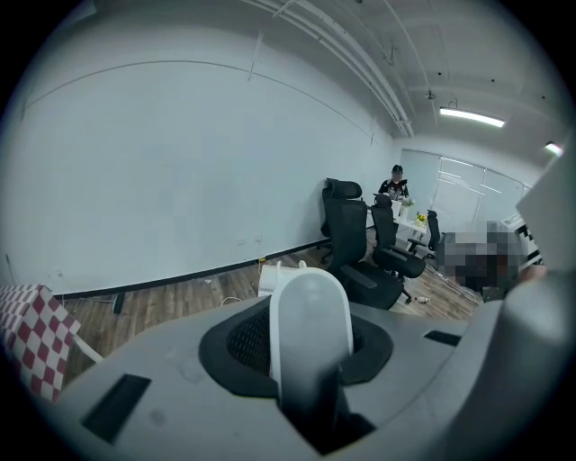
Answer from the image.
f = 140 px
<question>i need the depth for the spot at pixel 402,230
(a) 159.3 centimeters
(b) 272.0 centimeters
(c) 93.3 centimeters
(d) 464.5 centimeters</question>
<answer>b</answer>
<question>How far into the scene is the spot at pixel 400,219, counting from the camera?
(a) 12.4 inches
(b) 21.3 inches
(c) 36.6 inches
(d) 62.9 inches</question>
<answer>d</answer>
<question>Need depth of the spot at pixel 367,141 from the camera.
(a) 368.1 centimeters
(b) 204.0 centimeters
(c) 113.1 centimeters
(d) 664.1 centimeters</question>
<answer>b</answer>
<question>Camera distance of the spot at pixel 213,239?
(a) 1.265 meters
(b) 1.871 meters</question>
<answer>a</answer>
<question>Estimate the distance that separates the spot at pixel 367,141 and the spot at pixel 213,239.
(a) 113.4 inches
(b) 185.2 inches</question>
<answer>a</answer>
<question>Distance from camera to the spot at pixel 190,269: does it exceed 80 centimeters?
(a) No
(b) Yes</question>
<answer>b</answer>
